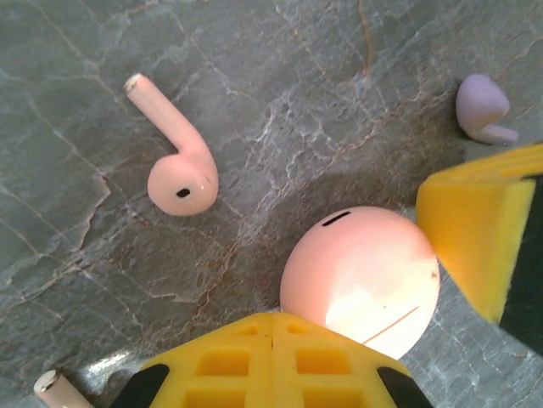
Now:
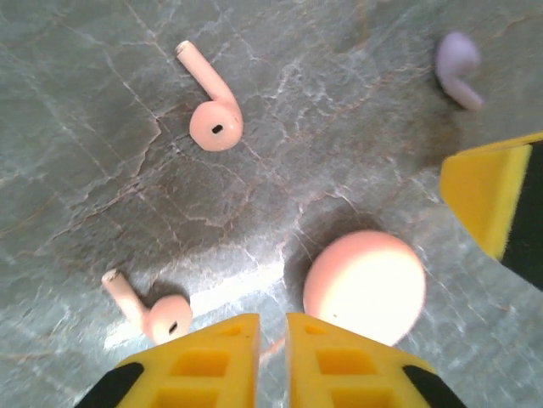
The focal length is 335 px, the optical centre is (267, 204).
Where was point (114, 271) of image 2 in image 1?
[52, 374]
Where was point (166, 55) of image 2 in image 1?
[113, 92]
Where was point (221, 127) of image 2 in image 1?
[187, 191]
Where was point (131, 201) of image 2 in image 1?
[73, 281]
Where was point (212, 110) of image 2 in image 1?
[176, 169]
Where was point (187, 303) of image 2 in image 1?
hidden
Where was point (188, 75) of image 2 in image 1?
[144, 117]
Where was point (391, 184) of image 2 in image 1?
hidden
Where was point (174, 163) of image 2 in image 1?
[130, 230]
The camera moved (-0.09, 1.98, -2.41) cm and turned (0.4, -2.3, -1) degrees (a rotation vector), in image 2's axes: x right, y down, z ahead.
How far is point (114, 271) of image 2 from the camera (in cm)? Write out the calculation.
In image 1: (52, 374)
Lens distortion: small
With the camera's turn undone = (52, 374) rotated by (-0.4, 2.3, 1) degrees = (67, 369)
Shift in y = 369 - 271 = 98 px
Pixels from centre = 369 - 204 = 165 px
Depth = (focal length · move down - pixels from centre · move ahead) / shift = (335 · 1.98 - 165 · (-2.41)) / 98 = (663.3 - (-397.65)) / 98 = 1060.95 / 98 = 10.8 cm
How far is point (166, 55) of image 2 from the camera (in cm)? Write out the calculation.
In image 1: (113, 92)
Lens distortion: small
With the camera's turn undone = (113, 92) rotated by (-0.4, 2.3, 1) degrees = (131, 94)
Shift in y = 94 - 55 = 39 px
Pixels from centre = 94 - 204 = -110 px
Depth = (focal length · move down - pixels from centre · move ahead) / shift = (335 · 1.98 - (-110) · (-2.41)) / 39 = (663.3 - 265.1) / 39 = 398.2 / 39 = 10.2 cm
